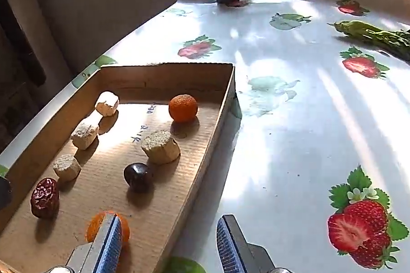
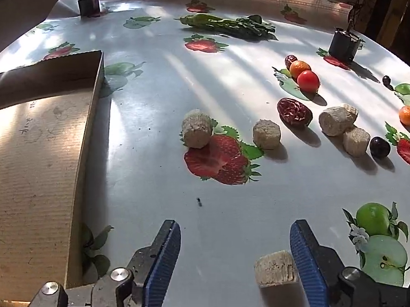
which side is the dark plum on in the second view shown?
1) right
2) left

1

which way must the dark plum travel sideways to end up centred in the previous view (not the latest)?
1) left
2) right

2

